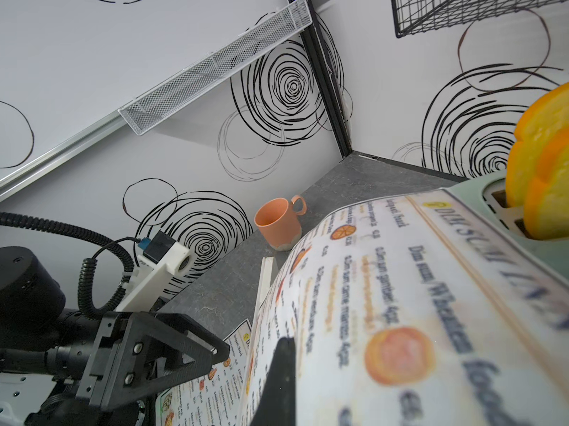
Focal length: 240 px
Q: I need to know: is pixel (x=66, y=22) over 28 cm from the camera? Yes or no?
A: Yes
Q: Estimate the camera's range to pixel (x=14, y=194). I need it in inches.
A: 20 in
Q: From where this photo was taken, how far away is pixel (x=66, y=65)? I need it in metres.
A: 0.47 m
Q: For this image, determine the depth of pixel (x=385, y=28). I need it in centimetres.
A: 49 cm
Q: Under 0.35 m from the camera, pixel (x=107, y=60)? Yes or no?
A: No
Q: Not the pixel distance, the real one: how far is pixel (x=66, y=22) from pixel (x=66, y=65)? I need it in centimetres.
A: 7 cm
